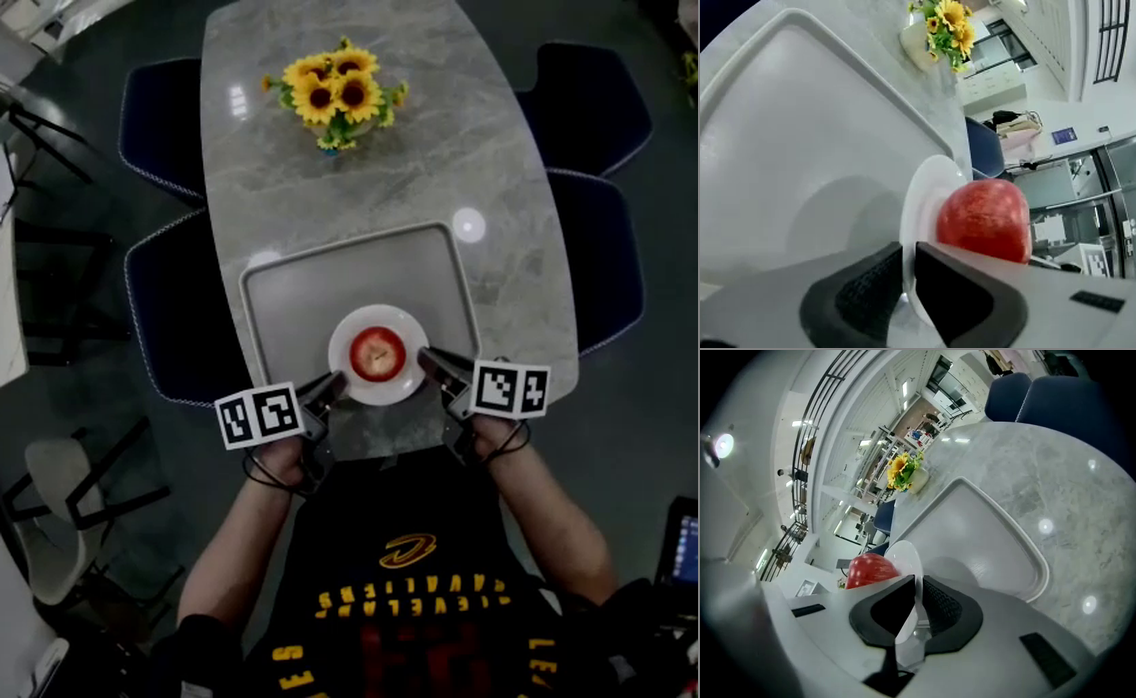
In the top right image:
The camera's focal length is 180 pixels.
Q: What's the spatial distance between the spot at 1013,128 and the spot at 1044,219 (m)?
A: 1.81 m
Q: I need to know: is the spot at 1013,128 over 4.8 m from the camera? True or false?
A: False
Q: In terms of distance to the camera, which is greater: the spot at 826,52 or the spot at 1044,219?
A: The spot at 1044,219
